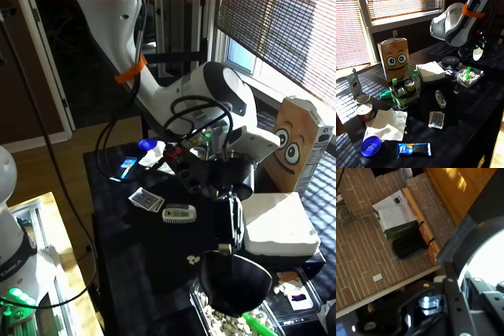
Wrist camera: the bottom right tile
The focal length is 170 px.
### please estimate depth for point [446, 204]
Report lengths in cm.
Roughly 243.0 cm from the viewpoint.

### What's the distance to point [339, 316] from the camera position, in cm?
The camera is 247.7 cm from point [339, 316].

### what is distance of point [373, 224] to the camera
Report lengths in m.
It's roughly 2.719 m from the lens.

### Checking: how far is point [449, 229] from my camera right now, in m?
Maybe 2.482 m.

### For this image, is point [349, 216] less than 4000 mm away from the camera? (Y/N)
Y

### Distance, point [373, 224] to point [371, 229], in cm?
Approximately 9.4 cm.

